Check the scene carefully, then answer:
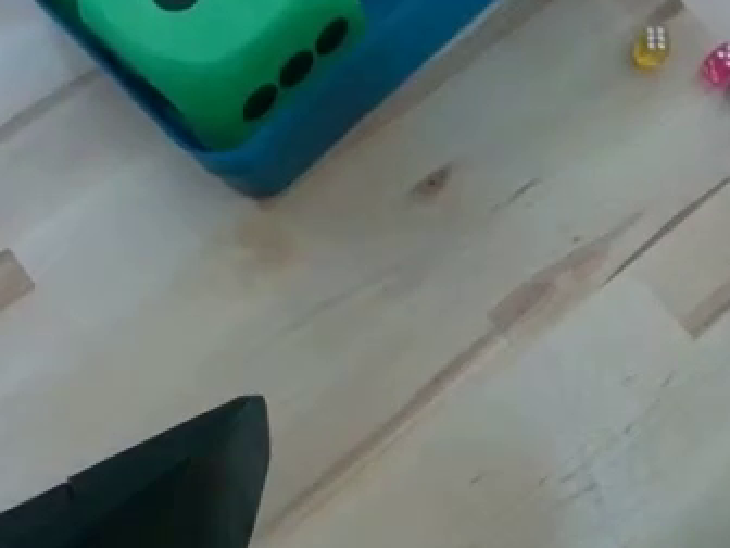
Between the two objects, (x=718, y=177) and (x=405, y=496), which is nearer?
(x=405, y=496)

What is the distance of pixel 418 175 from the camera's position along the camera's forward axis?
1.052 feet

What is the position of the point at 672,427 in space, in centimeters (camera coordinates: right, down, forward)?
(13.1, 6.5, 28.3)

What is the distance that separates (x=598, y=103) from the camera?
32.2 cm

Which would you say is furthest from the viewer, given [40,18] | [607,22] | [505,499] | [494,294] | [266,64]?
[40,18]

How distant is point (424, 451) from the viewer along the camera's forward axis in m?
0.291

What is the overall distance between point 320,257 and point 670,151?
168 mm

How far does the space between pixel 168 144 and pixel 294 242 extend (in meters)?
0.075

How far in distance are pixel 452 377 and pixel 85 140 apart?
197 mm

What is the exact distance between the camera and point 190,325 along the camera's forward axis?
31.3cm

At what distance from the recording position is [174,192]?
32.8 centimetres

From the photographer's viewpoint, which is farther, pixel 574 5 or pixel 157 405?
pixel 574 5

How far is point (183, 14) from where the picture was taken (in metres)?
0.255

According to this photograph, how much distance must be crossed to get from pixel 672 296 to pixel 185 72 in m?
0.216

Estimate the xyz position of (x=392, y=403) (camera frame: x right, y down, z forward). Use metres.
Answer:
(0.012, 0.055, 0.297)

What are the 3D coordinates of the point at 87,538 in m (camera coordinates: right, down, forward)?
(-0.025, 0.024, 0.067)

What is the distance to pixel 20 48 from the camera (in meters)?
0.353

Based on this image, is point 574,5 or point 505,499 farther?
point 574,5

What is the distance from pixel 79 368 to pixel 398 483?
0.143 meters

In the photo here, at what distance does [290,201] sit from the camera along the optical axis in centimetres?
32.3

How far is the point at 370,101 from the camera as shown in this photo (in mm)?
317

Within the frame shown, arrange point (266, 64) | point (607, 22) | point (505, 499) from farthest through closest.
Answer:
1. point (607, 22)
2. point (505, 499)
3. point (266, 64)

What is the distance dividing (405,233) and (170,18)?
125 millimetres
